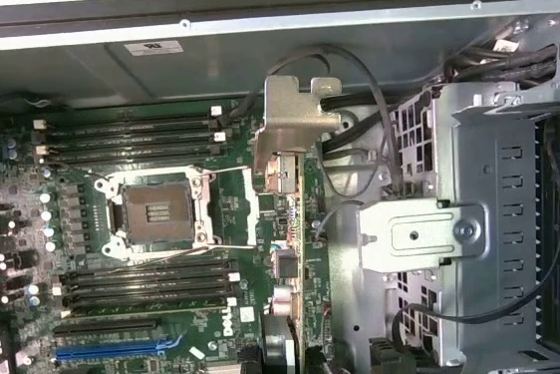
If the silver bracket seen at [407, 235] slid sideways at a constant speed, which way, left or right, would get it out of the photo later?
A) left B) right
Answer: A
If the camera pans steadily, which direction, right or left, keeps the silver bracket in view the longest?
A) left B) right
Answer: B
